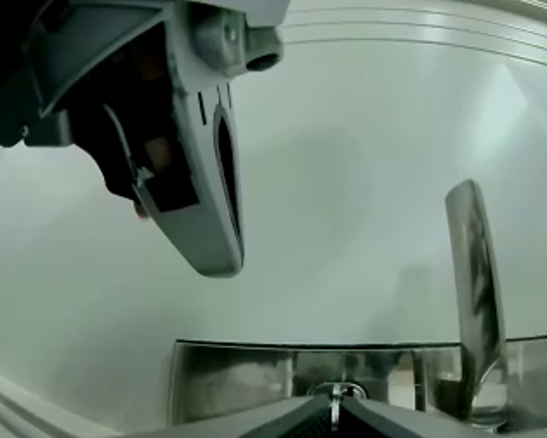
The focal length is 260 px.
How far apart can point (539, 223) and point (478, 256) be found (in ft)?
0.446

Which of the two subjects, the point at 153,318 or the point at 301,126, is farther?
the point at 301,126

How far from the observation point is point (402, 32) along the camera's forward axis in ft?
1.196

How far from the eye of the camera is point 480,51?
0.307 m

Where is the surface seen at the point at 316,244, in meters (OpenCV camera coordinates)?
(0.033, 0.019, 0.204)

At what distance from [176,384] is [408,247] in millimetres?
209

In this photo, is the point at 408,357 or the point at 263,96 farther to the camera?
the point at 263,96

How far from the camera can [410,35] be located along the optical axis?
35.5cm

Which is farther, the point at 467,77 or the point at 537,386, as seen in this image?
the point at 467,77

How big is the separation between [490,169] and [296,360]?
0.245 metres

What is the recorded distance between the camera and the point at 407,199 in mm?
203

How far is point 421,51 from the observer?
0.323m

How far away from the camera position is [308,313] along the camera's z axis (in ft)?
0.583

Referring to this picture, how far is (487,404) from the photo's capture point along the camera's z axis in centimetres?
7.4

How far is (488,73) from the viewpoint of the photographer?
0.273 m

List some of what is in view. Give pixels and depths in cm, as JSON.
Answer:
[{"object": "metal lock plate", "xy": [231, 378], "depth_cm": 16.7}]

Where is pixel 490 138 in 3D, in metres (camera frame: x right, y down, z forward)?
(0.220, -0.097, 0.215)

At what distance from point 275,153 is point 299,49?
22.6 centimetres
